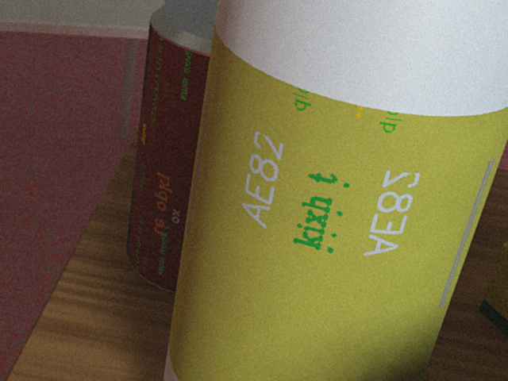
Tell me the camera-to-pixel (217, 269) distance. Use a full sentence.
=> The range from the camera to pixel (217, 269) is 9.3 inches.
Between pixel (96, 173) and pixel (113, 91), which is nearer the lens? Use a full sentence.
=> For pixel (113, 91) versus pixel (96, 173), closer to the camera is pixel (96, 173).
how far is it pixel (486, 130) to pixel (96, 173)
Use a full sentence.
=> The vector from pixel (486, 130) to pixel (96, 173) has a length of 75.3 inches.
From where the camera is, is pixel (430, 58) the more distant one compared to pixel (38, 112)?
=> no
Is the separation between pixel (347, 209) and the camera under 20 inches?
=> yes
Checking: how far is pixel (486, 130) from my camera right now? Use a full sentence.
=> Measured from the camera, pixel (486, 130) is 8.2 inches away.
